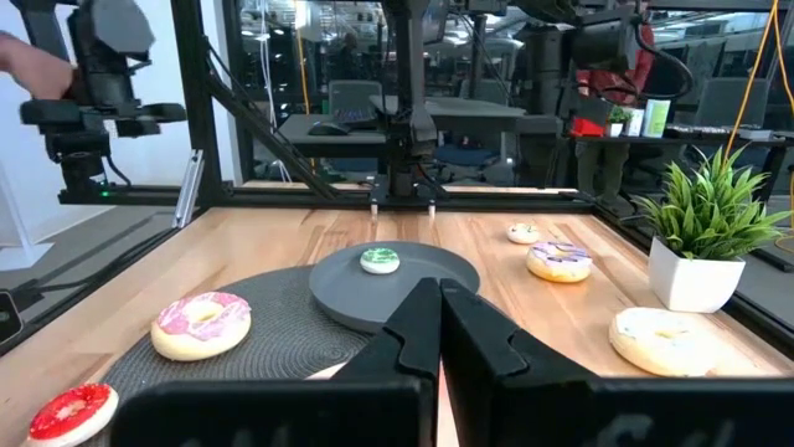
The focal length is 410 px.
Hand cam up/down from the gripper axis for the grey plate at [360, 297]: Down.
Hand cam up/down from the gripper axis for the pink-iced donut at [202, 324]: Down.
gripper approach distance the pink-iced donut at [202, 324]: 208mm.
forward gap from the jaw tips along the tool axis to the grey plate: 297mm.
lateral move to align with the pink-iced donut at [202, 324]: 189mm to the left.
side shift to align with the grey plate: 58mm to the left.
